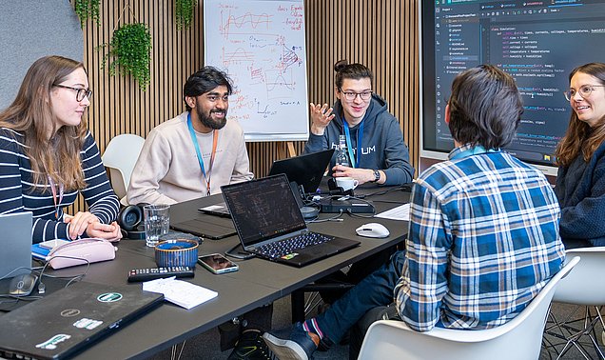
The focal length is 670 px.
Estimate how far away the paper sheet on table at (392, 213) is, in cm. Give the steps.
Opposite edges: (374, 215), (409, 218)
Physical size ≈ 16.5 cm
Size in the image = √((409 - 374)² + (218 - 215)²) = 35 px
Distance = focal length × physical size / size in the image = 670 × 16.5 / 35 = 315.9 cm
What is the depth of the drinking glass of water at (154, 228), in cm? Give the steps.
Opposite edges: (152, 204), (153, 246)
Physical size ≈ 16.5 cm
Size in the image = √((153 - 152)² + (246 - 204)²) = 42 px
Distance = focal length × physical size / size in the image = 670 × 16.5 / 42 = 263.2 cm
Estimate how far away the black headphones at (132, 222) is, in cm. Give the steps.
Opposite edges: (131, 205), (131, 239)
Physical size ≈ 13.8 cm
Size in the image = 239 - 205 = 34 px
Distance = focal length × physical size / size in the image = 670 × 13.8 / 34 = 271.9 cm
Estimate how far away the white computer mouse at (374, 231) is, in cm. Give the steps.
Opposite edges: (355, 230), (389, 231)
Physical size ≈ 14.0 cm
Size in the image = √((389 - 355)² + (231 - 230)²) = 34 px
Distance = focal length × physical size / size in the image = 670 × 14.0 / 34 = 275.9 cm
